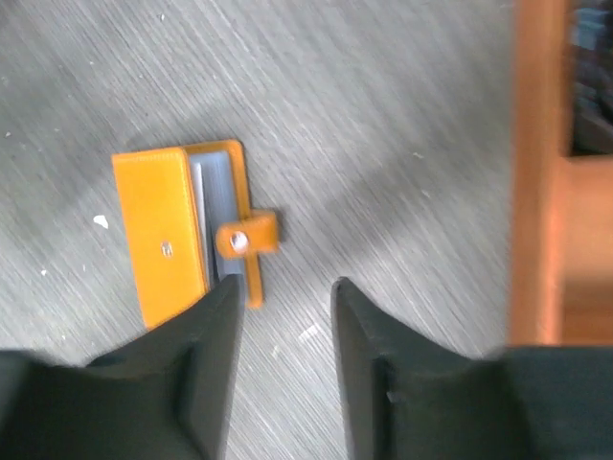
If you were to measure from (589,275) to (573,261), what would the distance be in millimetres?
12

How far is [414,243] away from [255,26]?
0.151 m

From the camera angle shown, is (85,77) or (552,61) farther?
(85,77)

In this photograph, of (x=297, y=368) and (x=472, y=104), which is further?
(x=297, y=368)

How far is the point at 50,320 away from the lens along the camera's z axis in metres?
0.291

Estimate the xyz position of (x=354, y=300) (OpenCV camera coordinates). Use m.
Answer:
(0.013, 0.020, 0.115)

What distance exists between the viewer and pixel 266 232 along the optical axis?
0.783ft

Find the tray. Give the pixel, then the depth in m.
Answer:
(538, 192), 0.186 m

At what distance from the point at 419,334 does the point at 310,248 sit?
0.161 m

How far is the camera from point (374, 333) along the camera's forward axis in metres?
0.090

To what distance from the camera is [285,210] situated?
0.813ft

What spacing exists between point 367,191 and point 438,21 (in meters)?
0.094

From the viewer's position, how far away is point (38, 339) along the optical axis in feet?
0.971

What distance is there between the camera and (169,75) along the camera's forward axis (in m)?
0.240

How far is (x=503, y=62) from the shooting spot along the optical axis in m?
0.214

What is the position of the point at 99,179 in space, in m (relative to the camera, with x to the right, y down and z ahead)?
(-0.133, -0.032, 0.261)

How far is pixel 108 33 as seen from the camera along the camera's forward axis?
0.786 ft

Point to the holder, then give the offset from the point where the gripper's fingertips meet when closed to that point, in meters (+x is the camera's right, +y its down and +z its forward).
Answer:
(179, 235), offset (-0.061, -0.017, 0.074)

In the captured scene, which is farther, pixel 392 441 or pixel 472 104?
pixel 472 104
